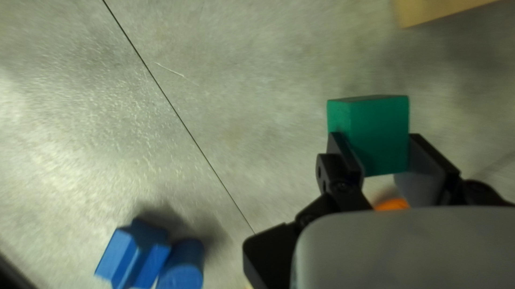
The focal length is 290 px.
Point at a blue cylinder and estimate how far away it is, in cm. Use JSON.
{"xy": [185, 265], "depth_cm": 20.3}
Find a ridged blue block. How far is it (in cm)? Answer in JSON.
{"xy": [132, 256], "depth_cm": 19.7}
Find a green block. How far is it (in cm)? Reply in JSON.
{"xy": [380, 131], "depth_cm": 14.0}
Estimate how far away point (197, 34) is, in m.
0.205
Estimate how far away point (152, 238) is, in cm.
21.4
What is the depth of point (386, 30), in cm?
22.6
